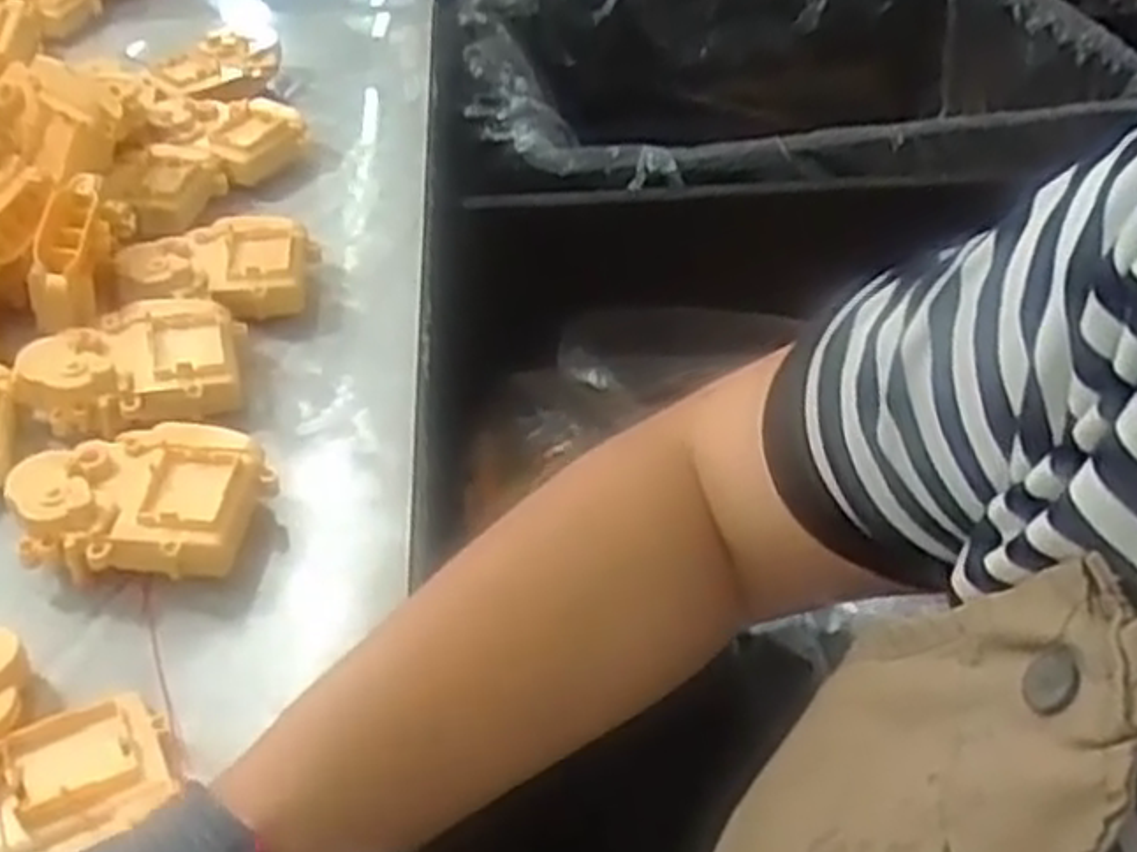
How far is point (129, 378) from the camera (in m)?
0.556
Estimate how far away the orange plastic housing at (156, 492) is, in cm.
50.3
